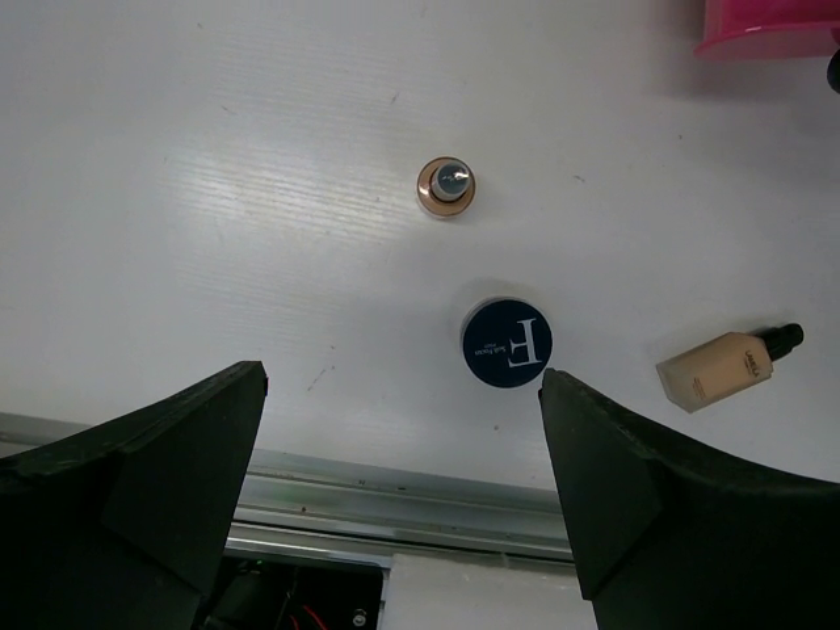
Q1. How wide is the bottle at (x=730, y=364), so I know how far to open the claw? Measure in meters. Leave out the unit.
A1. 0.038

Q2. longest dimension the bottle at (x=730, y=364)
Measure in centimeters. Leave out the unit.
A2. 10.4

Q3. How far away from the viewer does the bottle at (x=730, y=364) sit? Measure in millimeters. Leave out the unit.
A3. 360

